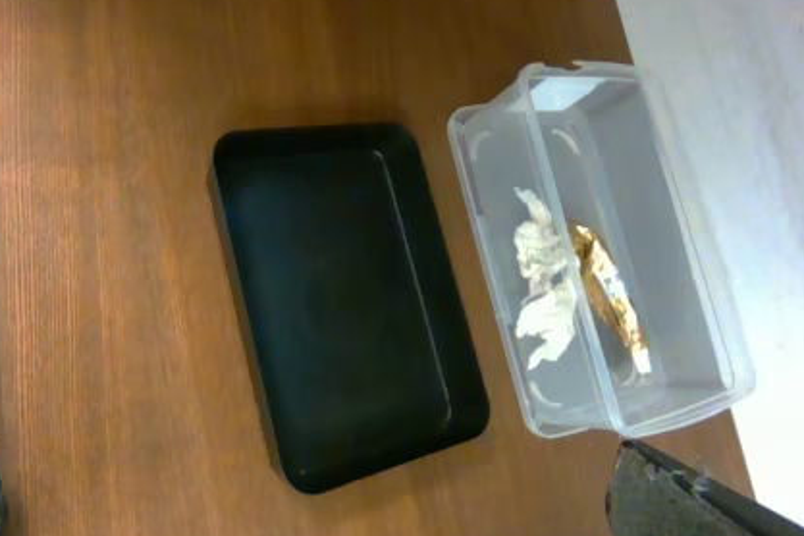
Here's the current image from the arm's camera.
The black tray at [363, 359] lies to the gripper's right.
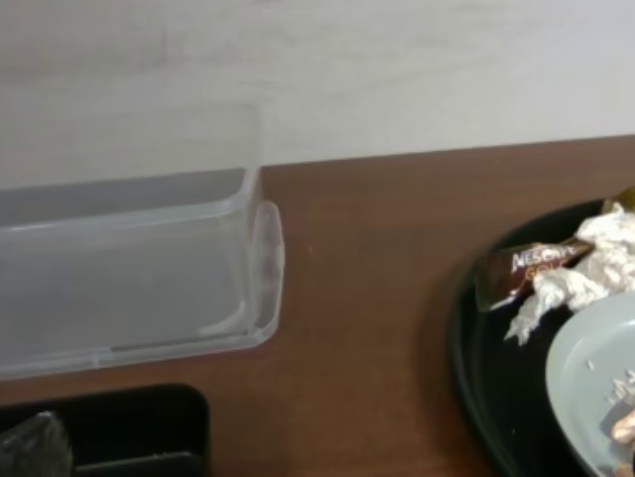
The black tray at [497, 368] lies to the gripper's right.
